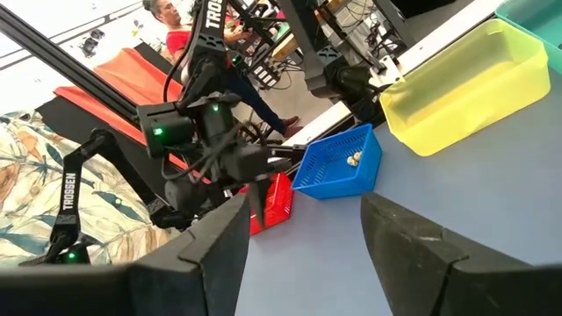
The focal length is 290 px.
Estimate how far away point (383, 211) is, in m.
0.09
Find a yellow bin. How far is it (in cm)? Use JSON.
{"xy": [502, 53], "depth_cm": 40.5}
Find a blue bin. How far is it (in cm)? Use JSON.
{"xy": [356, 179], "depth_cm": 42.9}
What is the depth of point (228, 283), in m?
0.07
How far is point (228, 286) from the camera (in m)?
0.07
